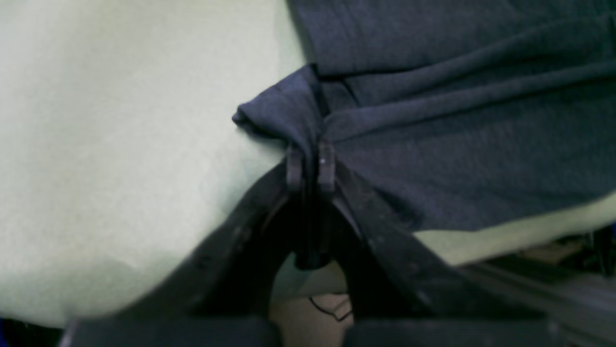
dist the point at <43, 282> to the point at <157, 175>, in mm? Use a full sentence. A straight line from the point at <43, 282> to the point at <157, 175> would be 68 mm long.
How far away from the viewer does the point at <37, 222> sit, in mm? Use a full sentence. The z-distance from the camera to the point at <37, 222> is 114 mm.
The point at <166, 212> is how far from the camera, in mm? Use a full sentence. From where the picture was taken, the point at <166, 212> is about 119 mm away.
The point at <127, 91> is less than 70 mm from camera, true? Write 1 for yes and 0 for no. 0
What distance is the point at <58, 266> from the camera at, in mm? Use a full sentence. The camera sees the point at <58, 266> at a depth of 115 mm.
